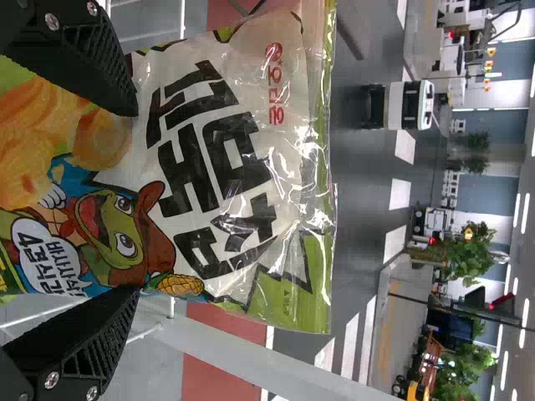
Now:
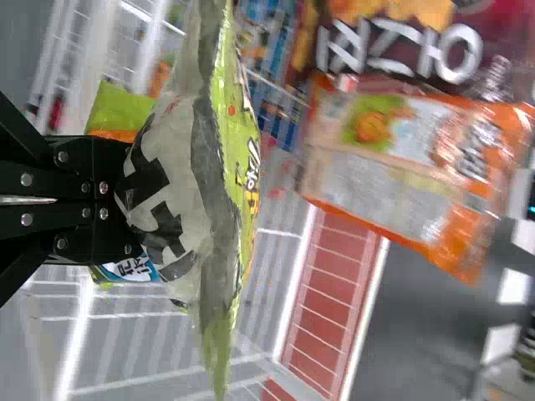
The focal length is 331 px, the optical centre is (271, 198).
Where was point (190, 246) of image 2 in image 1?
moved
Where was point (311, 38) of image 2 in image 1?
out of view
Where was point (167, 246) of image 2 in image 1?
moved
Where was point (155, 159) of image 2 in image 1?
moved
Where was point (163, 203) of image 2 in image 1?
moved
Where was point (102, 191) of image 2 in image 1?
moved
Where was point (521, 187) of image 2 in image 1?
[395, 99]
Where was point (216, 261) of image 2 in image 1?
moved
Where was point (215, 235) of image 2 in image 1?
moved
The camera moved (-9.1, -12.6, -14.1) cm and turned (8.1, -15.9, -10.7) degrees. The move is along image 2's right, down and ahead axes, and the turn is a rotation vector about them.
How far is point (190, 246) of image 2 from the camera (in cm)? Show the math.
Same point in image 1: it moved, so can't triangulate
Depth by eye ≈ 11.0 cm
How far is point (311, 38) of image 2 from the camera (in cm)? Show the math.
Same point in image 1: out of view, so can't triangulate
Depth by eye ≈ 35.9 cm
